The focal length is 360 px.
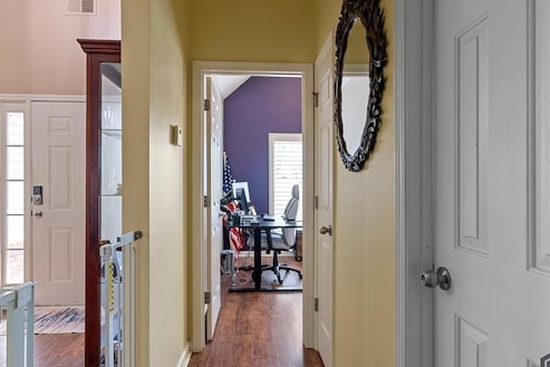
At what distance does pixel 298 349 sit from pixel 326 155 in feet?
4.71

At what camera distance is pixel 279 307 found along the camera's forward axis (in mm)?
3539

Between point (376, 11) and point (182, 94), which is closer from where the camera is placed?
point (376, 11)

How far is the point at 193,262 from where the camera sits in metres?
2.62

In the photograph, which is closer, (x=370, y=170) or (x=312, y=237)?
(x=370, y=170)

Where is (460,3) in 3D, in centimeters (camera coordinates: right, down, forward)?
(51, -50, 99)

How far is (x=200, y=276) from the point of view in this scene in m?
2.63

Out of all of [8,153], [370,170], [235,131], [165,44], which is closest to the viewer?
[370,170]

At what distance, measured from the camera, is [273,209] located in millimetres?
6065

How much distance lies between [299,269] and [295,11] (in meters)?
3.37

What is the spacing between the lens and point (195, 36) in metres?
2.67

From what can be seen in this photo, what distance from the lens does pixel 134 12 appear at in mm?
1610

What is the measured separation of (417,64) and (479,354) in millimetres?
846

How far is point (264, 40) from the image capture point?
2.70 meters

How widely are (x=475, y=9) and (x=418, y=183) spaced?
502 mm

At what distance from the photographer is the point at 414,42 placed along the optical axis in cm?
114

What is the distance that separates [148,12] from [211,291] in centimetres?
205

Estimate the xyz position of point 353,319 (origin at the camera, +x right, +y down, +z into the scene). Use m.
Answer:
(0.37, 0.65, 1.72)

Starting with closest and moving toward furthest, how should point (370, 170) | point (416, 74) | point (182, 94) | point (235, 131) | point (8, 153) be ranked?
point (416, 74) → point (370, 170) → point (182, 94) → point (8, 153) → point (235, 131)

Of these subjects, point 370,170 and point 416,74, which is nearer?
point 416,74

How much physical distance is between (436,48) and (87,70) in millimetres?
1765

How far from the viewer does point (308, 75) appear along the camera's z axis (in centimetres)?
269

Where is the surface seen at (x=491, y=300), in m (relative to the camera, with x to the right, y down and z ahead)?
(0.52, 0.28, 0.87)
